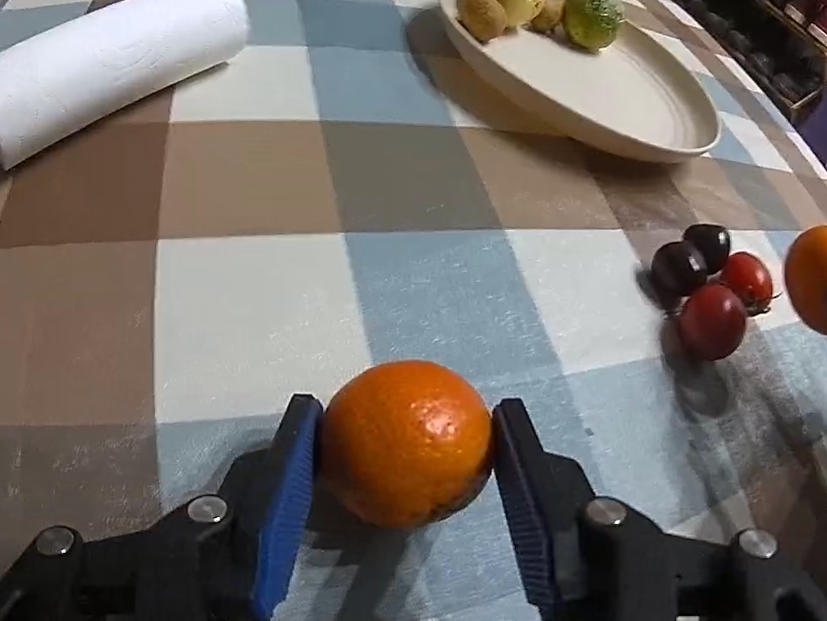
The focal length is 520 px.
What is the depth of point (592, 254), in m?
0.213
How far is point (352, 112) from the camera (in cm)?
22.9
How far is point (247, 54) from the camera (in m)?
0.239
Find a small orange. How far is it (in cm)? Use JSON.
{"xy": [404, 451], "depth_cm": 10.2}
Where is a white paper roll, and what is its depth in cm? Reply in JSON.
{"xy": [115, 68], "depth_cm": 17.1}
